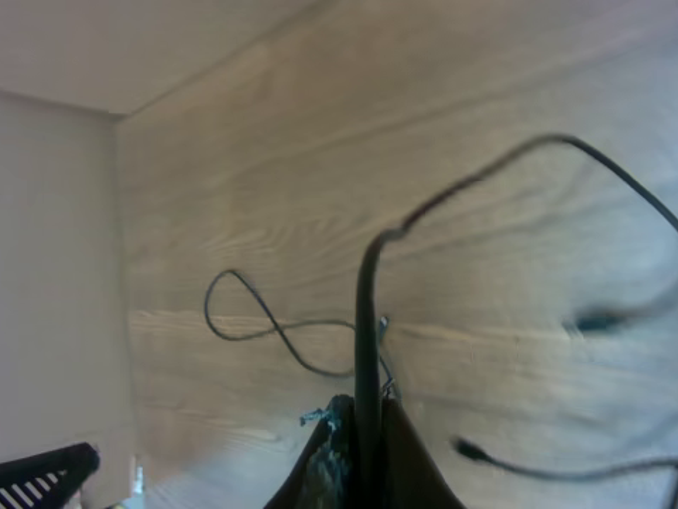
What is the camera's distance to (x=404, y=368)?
0.48 m

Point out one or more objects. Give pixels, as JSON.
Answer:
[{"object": "thin black cables", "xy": [369, 306]}]

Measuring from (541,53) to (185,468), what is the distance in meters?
0.83

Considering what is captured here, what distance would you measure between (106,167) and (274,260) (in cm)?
53.0

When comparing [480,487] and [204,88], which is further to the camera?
[204,88]

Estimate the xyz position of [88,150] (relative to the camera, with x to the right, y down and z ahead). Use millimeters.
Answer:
(-483, -201, 924)

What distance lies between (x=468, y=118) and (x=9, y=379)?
0.85m

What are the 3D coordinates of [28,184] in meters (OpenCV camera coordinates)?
(-0.547, -0.124, 0.853)

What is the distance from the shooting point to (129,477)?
943mm

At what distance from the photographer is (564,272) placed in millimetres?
361

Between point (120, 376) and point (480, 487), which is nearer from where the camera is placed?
point (480, 487)

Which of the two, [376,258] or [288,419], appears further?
[288,419]

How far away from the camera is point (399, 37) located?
463mm

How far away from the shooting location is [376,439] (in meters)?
0.08

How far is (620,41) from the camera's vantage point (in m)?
0.32

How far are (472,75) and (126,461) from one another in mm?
950

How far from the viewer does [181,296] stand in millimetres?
797

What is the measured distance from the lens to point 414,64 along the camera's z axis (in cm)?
45.1
